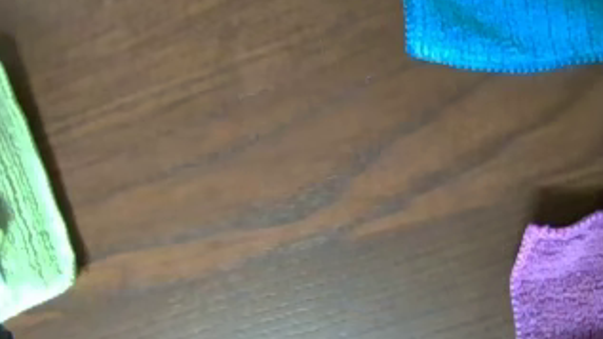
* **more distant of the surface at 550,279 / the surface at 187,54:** surface at 187,54
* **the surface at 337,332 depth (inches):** 10.0
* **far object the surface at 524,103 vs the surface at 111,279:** surface at 111,279
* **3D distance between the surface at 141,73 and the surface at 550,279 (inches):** 7.6
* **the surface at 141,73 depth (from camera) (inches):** 11.0
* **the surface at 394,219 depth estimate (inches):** 9.8
